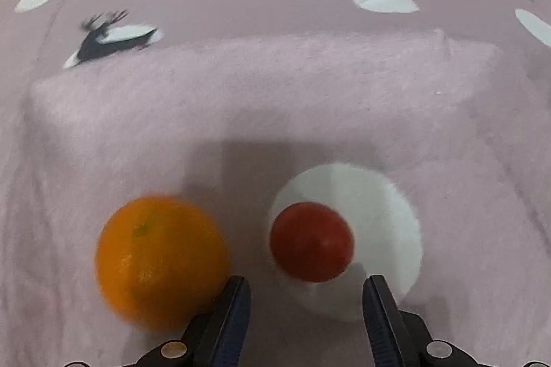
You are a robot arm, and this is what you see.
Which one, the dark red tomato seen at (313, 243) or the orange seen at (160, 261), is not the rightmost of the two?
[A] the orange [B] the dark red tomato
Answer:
[A] the orange
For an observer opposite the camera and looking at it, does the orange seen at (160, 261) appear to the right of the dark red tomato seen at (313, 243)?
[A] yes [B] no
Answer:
[A] yes
